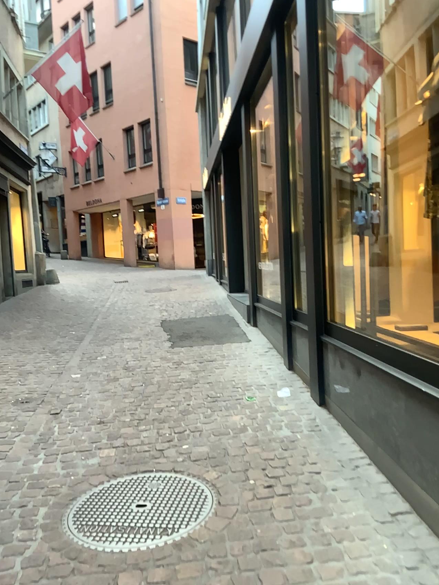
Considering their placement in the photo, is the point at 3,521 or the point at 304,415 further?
the point at 304,415

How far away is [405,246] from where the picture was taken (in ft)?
12.6

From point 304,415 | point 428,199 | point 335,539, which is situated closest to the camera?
point 335,539

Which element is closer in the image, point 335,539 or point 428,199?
point 335,539

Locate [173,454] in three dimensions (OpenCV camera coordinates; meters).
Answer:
(-0.27, 0.94, 3.16)

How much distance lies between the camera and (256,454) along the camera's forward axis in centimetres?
307

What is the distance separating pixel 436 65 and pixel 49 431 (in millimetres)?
3112

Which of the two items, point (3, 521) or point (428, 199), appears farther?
point (428, 199)

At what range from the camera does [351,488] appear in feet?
8.59

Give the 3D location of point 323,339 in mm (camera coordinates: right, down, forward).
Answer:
(703, 315, 3715)

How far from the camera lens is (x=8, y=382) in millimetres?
4836

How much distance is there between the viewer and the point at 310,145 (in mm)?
3757

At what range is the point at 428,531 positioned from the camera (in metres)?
2.20

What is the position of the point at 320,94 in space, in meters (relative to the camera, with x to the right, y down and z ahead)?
(0.68, -1.34, 3.71)

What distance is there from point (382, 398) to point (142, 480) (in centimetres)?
130

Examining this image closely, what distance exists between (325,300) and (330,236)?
443 millimetres

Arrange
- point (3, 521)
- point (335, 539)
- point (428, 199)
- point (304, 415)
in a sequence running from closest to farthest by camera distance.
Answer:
point (335, 539) → point (3, 521) → point (428, 199) → point (304, 415)

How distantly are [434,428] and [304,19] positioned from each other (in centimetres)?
280

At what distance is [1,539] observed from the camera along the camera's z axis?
7.80ft

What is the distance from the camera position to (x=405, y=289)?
12.6 feet

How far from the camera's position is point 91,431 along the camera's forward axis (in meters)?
3.59

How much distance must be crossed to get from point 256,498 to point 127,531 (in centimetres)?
61

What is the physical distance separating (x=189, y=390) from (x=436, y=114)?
2.72m
